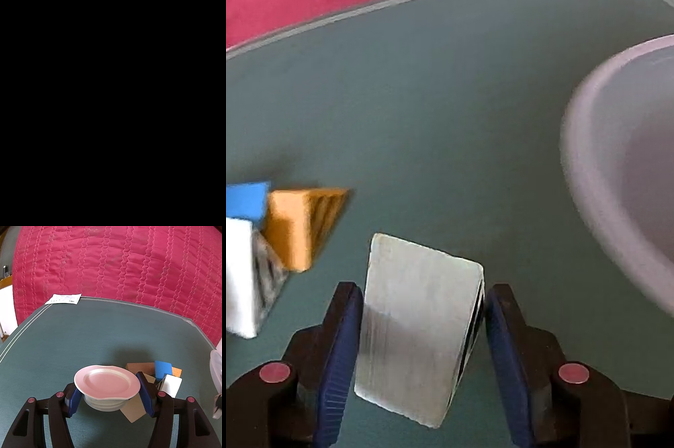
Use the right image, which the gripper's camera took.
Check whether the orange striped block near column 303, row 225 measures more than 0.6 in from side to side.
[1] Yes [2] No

[1] Yes

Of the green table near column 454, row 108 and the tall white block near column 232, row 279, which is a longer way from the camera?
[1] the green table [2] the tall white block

[1] the green table

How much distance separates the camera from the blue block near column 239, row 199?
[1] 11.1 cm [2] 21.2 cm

[2] 21.2 cm

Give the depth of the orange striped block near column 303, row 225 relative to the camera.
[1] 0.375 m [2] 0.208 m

[2] 0.208 m

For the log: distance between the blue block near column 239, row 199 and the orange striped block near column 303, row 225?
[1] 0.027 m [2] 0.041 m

[2] 0.041 m

